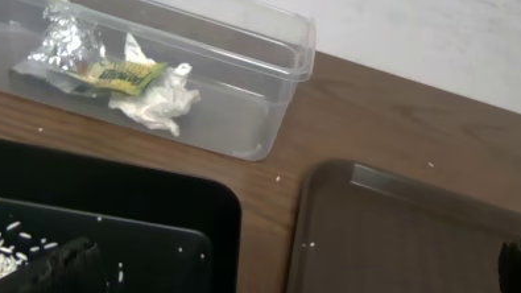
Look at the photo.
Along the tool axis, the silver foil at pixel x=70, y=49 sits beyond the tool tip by 0.237 m.
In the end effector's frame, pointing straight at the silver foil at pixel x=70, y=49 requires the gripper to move down.
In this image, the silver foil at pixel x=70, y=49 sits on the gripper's left.
